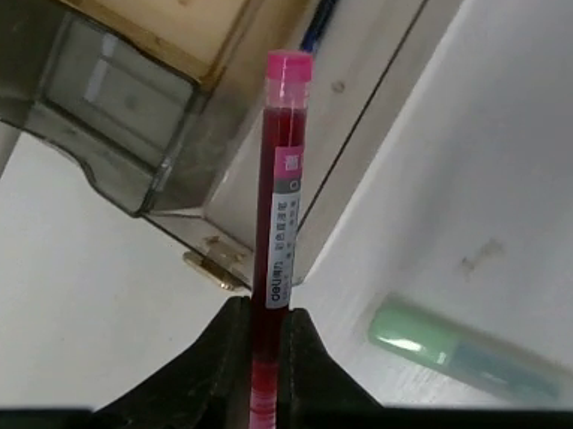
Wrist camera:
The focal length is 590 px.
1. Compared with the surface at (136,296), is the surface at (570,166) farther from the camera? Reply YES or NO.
NO
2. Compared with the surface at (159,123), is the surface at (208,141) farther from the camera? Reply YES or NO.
NO
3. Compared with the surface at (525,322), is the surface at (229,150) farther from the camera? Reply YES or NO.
YES
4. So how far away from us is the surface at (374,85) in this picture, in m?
Roughly 0.336 meters.
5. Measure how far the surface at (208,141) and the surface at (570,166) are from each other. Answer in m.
They're about 0.191 meters apart.
